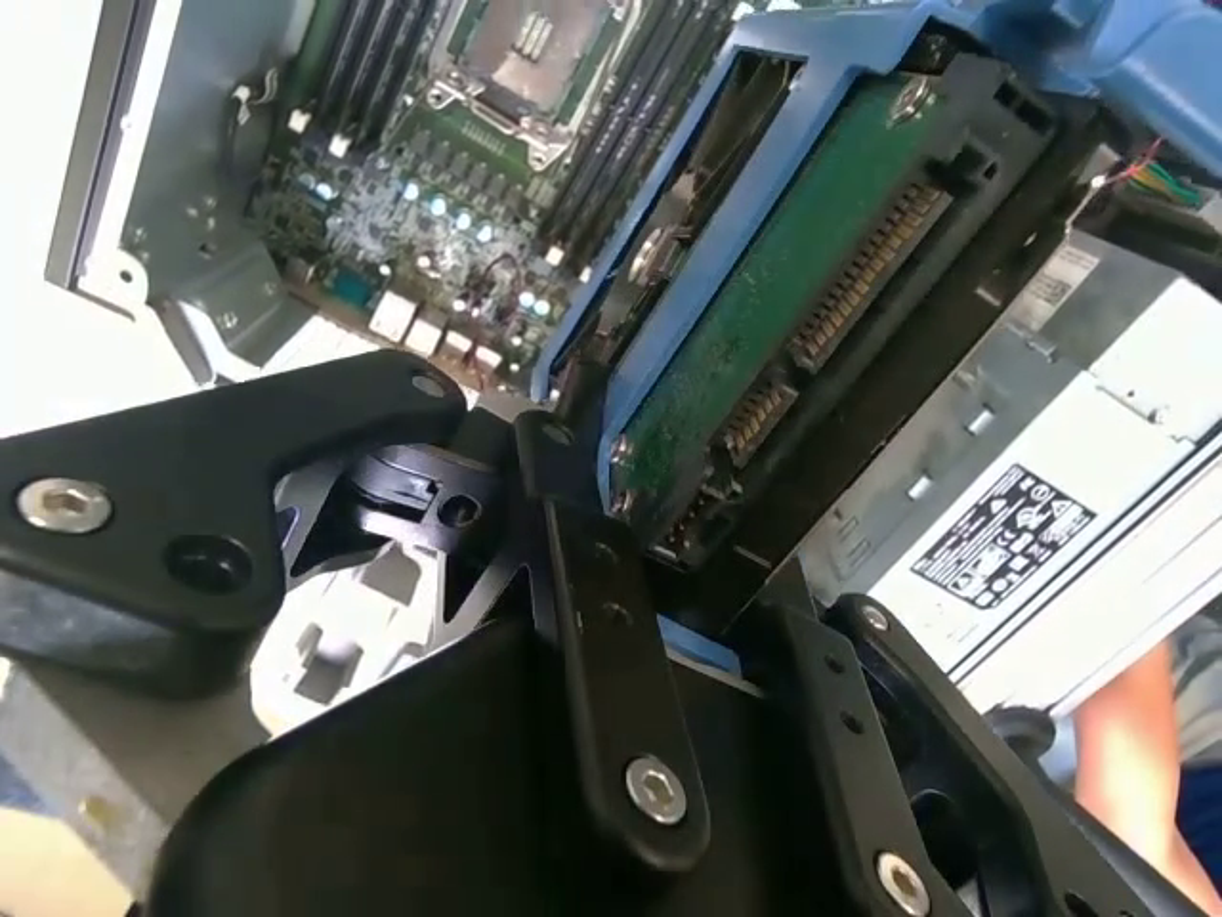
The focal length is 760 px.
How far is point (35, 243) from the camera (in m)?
0.258
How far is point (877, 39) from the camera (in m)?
0.098
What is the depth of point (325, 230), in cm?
40.0
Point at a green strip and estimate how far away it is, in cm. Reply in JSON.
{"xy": [846, 182], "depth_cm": 9.7}
